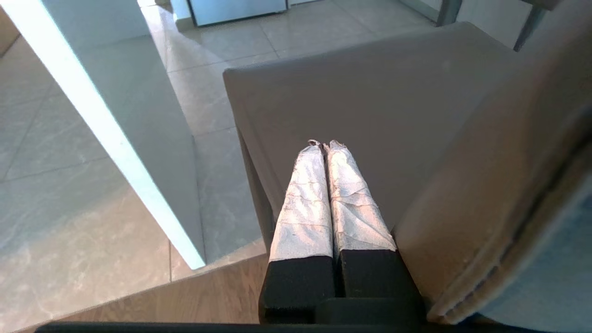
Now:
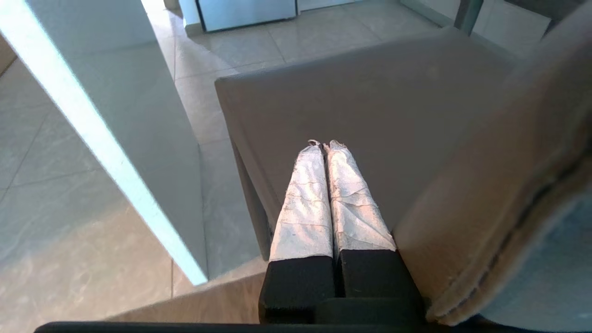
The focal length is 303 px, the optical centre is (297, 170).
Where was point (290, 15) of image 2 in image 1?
[280, 9]
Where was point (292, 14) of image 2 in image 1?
[283, 7]
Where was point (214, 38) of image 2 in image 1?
[205, 32]
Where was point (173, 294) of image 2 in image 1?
[171, 278]
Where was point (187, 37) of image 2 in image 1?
[178, 32]
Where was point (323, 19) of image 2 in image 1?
[313, 12]
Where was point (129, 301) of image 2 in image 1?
[128, 287]
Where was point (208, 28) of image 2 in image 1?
[199, 23]
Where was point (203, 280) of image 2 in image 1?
[201, 264]
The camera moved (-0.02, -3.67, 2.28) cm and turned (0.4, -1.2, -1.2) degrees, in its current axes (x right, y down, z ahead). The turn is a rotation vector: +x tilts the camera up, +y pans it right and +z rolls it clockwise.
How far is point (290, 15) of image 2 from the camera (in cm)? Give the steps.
In image 1: (280, 9)
Lens distortion: small
Corrected for the turn = (280, 9) rotated by (-0.4, 1.2, 1.2) degrees = (290, 12)
Shift in y = 12 - 15 = -3 px, too small to triangulate
Depth by eye ≈ 207.3 cm
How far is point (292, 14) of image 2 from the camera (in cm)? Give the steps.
In image 1: (283, 7)
Lens distortion: small
Corrected for the turn = (283, 7) rotated by (-0.4, 1.2, 1.2) degrees = (293, 10)
Shift in y = 10 - 14 = -4 px, too small to triangulate
Depth by eye ≈ 206.7 cm
